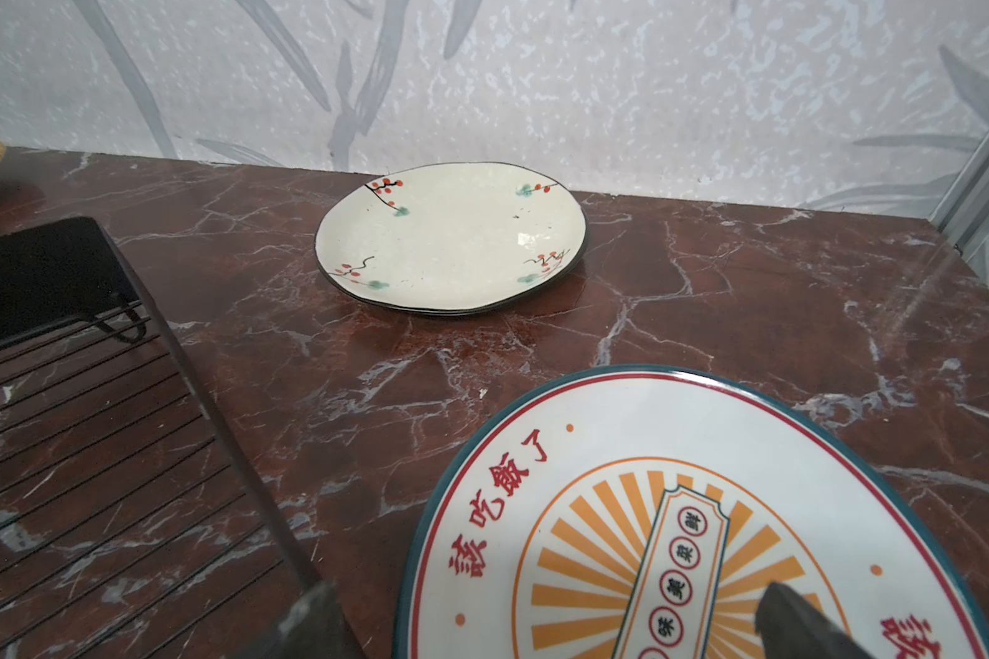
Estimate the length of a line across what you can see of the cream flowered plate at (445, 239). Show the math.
Real size ≈ 19.2 cm
Edges: (316, 239), (585, 239)
Size in pixels = 585 - 316 = 269 px
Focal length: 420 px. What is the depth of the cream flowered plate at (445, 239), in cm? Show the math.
Distance = focal length × real size / size in pixels = 420 × 19.2 / 269 = 30.0 cm
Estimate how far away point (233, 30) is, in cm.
38.8
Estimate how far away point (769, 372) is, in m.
0.252
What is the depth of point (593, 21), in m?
0.347
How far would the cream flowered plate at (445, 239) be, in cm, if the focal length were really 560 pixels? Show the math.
Distance = focal length × real size / size in pixels = 560 × 19.2 / 269 = 40.0 cm
